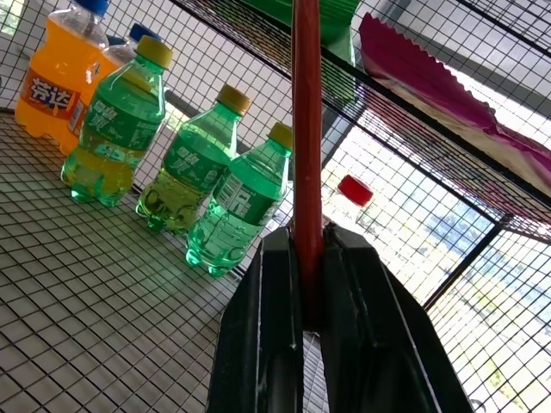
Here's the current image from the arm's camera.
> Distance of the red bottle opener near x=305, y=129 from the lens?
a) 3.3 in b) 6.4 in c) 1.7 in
a) 3.3 in
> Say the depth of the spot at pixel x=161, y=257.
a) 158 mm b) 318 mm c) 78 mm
b) 318 mm
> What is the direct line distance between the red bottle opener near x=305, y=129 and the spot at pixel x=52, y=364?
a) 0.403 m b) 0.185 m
b) 0.185 m
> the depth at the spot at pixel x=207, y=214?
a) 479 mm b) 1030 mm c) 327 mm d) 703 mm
c) 327 mm
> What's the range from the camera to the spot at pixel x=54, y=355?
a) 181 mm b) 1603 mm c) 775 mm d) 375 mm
a) 181 mm
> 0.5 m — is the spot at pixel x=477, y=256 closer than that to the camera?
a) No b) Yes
b) Yes
